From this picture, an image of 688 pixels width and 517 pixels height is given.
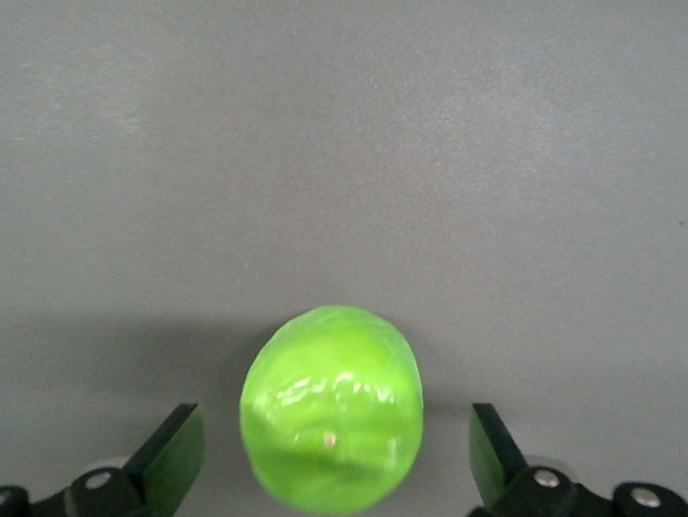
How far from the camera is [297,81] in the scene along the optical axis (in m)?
0.217

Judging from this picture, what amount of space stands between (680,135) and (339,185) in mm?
170

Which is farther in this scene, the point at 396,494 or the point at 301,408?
the point at 396,494

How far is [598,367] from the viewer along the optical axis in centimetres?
22.0

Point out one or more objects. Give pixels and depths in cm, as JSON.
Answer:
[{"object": "apple", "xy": [333, 408], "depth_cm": 14.7}]

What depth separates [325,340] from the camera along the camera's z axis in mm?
159

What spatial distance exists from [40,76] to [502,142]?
0.731ft

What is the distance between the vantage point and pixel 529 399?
0.220 meters

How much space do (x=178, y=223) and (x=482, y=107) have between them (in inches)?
6.16

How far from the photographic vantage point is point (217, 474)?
0.222m

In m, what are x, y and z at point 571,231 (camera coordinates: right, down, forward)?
(0.111, -0.013, 0.218)

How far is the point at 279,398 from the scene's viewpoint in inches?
5.87

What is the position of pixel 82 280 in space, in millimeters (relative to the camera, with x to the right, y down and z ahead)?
(-126, 11, 220)

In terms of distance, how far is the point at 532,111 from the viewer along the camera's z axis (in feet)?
0.711

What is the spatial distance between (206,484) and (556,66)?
0.873 feet

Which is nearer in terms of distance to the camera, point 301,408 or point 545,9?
point 301,408

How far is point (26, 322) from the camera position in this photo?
0.221 metres
